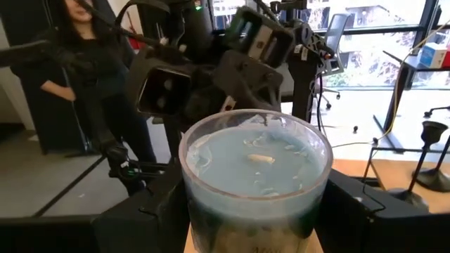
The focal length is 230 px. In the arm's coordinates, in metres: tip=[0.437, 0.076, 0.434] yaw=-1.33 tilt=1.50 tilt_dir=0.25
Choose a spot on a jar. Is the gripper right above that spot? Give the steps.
Jar: pixel (254, 175)
Going straight down, the gripper lands at: (251, 165)
Gap right in the image ≈ -0.001 m
Gap up in the image ≈ -0.029 m
Image right, in the arm's axes = (cos(yaw), sin(yaw)) = (cos(-1.33), sin(-1.33)) = (0.238, -0.971)
Image up, in the arm's axes = (-sin(yaw), cos(yaw)) = (0.971, 0.238)
Move = gap right × image right + gap up × image up = -0.001 × (0.238, -0.971) + (-0.029) × (0.971, 0.238) = (-0.028, -0.006) m
New position = tip + move = (0.437, 0.076) + (-0.028, -0.006) = (0.409, 0.070) m
Distance to move = √((-0.028)² + (-0.006)²) = 0.029 m
Lined up (within 0.02 m)? 0.029 ≥ 0.02, so no
